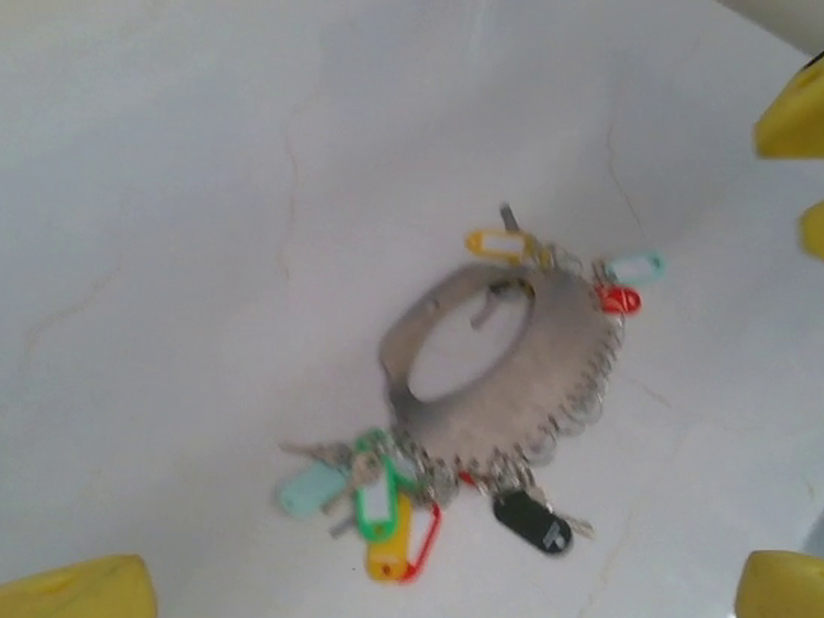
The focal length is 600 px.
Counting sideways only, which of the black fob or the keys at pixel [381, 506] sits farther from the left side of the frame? the black fob
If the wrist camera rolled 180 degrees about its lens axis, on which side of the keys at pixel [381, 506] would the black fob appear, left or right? left
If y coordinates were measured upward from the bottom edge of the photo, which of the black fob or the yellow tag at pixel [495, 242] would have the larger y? the yellow tag
